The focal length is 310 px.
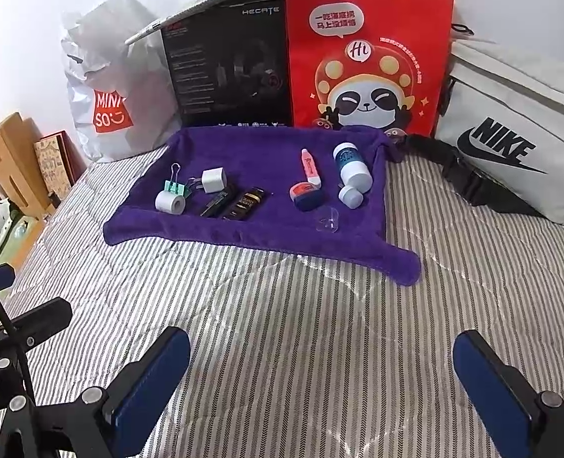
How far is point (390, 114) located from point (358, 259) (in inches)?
10.13

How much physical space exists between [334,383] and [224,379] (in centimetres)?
9.9

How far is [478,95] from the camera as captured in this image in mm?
341

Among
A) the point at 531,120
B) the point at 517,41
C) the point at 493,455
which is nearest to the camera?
the point at 493,455

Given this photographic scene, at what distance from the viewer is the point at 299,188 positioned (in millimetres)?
379

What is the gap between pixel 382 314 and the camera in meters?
0.28

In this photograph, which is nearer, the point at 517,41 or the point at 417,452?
the point at 417,452

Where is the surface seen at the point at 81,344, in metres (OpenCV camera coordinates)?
(-0.241, 0.129, 0.289)

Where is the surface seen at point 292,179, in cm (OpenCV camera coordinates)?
(1.3, -6.9, 42.5)

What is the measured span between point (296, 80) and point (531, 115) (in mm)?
342

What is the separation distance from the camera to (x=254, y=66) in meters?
0.44

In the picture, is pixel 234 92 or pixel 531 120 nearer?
pixel 531 120

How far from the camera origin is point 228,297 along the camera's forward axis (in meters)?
0.31

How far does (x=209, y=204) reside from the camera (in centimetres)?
39.4

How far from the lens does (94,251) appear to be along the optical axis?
39.0 centimetres

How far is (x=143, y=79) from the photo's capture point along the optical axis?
0.44 metres

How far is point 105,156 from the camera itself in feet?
1.77

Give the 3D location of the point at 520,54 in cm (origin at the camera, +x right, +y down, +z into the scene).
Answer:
(31.0, -24.6, 27.5)

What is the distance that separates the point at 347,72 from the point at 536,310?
0.40 m

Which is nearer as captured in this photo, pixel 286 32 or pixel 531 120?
pixel 531 120

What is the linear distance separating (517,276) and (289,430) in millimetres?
297

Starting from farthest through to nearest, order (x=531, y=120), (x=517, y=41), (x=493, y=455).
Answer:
(x=517, y=41), (x=531, y=120), (x=493, y=455)

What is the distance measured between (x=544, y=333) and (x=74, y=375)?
0.52 metres
